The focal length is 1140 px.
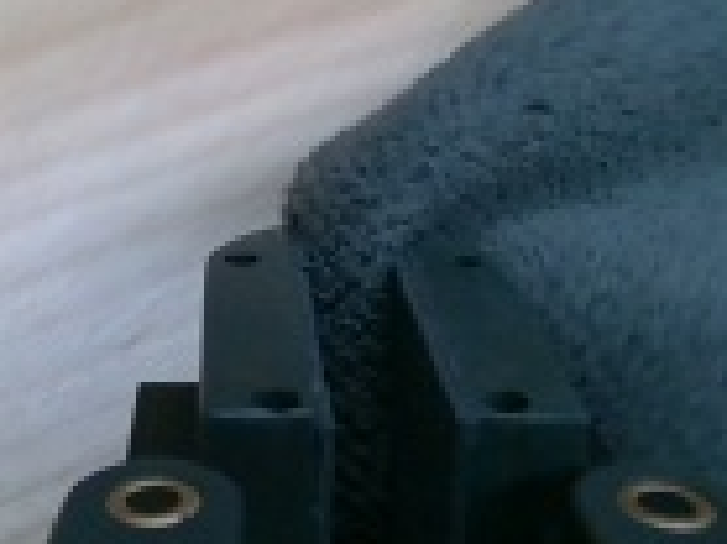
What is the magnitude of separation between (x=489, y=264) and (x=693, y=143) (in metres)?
0.072

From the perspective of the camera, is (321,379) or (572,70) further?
(572,70)

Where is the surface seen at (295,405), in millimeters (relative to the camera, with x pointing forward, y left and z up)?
(80, 5, -9)

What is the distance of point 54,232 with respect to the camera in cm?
13.9

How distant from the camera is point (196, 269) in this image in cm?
14.3

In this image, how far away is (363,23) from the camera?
173 mm

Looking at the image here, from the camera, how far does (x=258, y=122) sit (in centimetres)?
15.7

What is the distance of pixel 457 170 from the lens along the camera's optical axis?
133 millimetres

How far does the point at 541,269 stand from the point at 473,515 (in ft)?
0.193

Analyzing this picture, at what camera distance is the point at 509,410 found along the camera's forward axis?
0.272ft

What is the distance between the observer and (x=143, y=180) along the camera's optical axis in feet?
0.481

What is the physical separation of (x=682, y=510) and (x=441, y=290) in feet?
0.099

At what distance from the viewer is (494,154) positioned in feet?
0.450

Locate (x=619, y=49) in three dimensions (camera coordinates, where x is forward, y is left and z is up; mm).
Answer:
(158, -34, 30)

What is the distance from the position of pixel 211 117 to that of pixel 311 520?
0.087 meters

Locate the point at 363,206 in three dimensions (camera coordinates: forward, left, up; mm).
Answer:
(124, 0, 7)

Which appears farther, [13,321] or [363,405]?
[13,321]

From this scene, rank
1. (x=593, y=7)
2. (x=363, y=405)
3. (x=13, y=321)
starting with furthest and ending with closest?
(x=593, y=7)
(x=13, y=321)
(x=363, y=405)

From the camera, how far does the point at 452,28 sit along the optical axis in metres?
0.178

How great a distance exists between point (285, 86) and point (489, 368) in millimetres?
86

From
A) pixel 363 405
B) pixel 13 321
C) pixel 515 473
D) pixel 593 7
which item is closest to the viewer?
pixel 515 473

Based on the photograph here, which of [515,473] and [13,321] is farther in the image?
[13,321]

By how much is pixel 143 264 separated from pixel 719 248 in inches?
2.99
